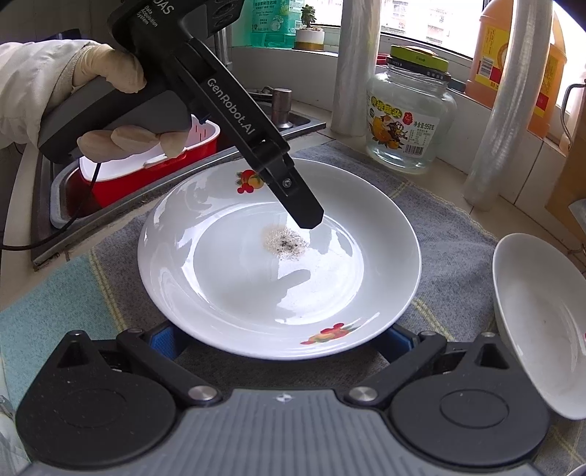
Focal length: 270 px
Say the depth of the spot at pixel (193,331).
0.101 metres
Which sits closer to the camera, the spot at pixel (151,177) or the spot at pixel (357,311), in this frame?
the spot at pixel (357,311)
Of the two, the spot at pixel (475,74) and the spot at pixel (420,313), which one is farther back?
the spot at pixel (475,74)
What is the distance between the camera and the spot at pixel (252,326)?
0.137 metres
